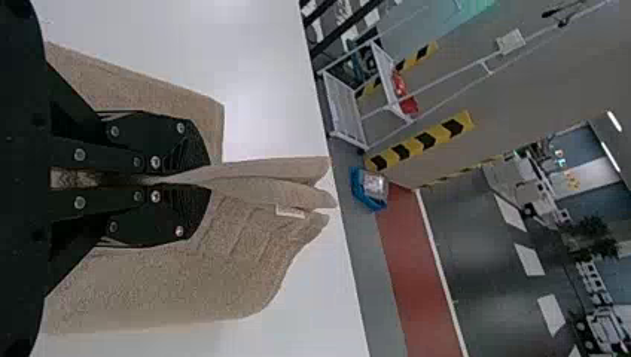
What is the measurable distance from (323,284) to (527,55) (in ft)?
6.59

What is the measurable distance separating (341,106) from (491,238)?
3521 millimetres

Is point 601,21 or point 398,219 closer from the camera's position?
point 601,21

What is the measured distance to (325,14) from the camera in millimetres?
3068

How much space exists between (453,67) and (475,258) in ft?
8.16

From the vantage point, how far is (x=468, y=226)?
4.00 meters

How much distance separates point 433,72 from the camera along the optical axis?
87.44 inches

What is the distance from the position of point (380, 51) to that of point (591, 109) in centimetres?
141.9

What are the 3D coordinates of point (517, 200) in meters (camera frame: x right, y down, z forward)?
(4.454, 0.519, 7.263)

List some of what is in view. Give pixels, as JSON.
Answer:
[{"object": "towel", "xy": [261, 182]}]

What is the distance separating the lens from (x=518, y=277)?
4942mm

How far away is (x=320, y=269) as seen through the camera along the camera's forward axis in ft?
1.44

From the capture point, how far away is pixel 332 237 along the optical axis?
1.588 ft

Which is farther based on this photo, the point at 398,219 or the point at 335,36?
the point at 398,219

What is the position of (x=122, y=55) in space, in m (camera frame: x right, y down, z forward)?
(-0.209, -0.129, 0.339)

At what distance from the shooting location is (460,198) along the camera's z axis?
4.21 m

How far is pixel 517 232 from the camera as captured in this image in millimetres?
6241

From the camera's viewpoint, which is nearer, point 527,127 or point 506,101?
point 506,101
